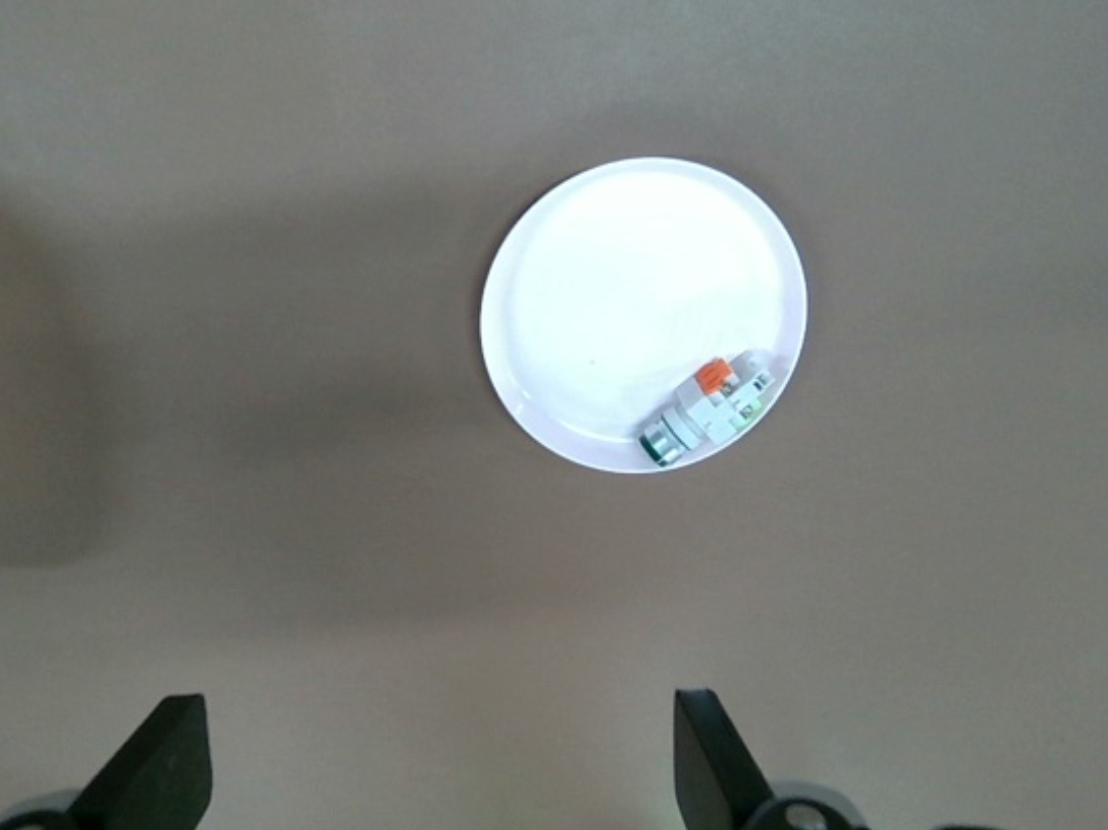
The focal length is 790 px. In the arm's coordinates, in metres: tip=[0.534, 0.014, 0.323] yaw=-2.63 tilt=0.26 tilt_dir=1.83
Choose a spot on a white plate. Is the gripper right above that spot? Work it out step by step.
White plate: pixel (649, 268)
Where the gripper would land: (505, 324)
Error right in the image ≈ 0.082 m
Error up in the image ≈ 0.032 m
Image right, in the arm's axes = (cos(yaw), sin(yaw)) = (cos(-2.63), sin(-2.63)) = (-0.872, -0.490)
Image up, in the arm's axes = (-sin(yaw), cos(yaw)) = (0.490, -0.872)
Move = error right × image right + error up × image up = 0.082 × (-0.872, -0.490) + 0.032 × (0.490, -0.872) = (-0.056, -0.068) m
New position = tip + move = (0.534, 0.014) + (-0.056, -0.068) = (0.478, -0.054) m
Length of the move = √((-0.056)² + (-0.068)²) = 0.088 m
Lined up (within 0.02 m)? 0.088 ≥ 0.02, so no
